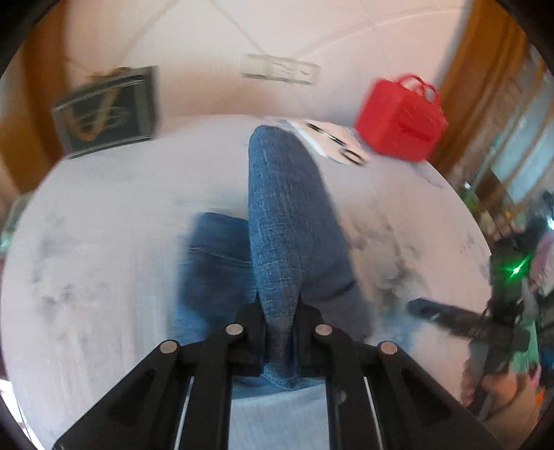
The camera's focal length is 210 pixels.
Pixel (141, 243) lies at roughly 29 cm from the camera.
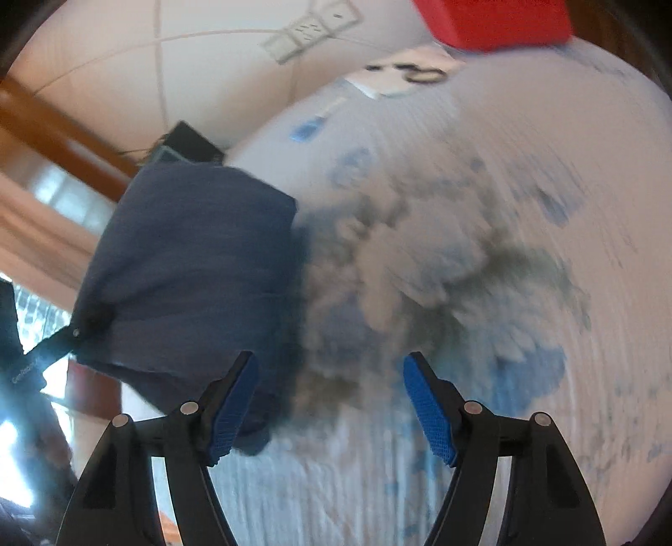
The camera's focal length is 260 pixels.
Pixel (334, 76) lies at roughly 61 cm from the camera.
